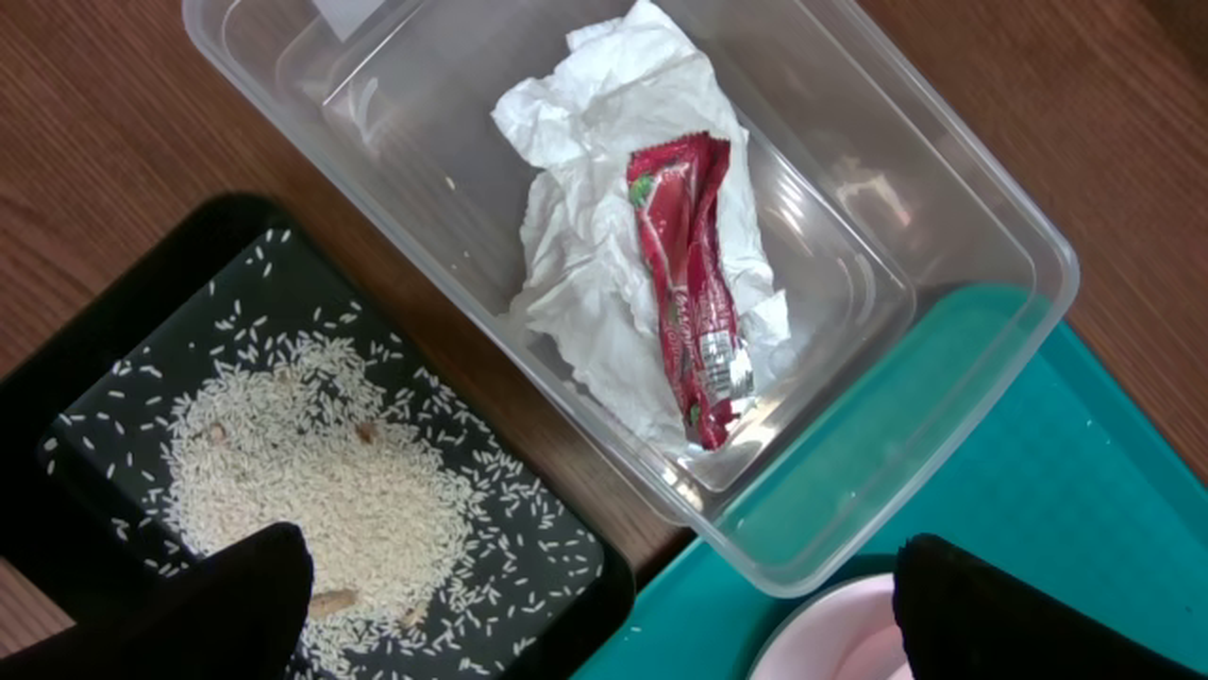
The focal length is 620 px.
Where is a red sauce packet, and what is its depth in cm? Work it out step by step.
Pixel: (676, 170)
Edges: (676, 141), (706, 447)
Apparent size = √((706 - 676)² + (447 - 141)²) = 307 px
Physical size ≈ 13.5 cm
Distance = focal length × physical size / apparent size = 620 × 13.5 / 307 = 27.3 cm
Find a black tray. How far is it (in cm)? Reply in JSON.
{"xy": [148, 359], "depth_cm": 29.9}
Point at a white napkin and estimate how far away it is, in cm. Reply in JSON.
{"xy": [631, 95], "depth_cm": 28.9}
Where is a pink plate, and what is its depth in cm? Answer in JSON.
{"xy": [837, 643], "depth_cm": 33.3}
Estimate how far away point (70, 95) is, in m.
0.298
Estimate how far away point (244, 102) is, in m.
0.306
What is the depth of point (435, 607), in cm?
31.5
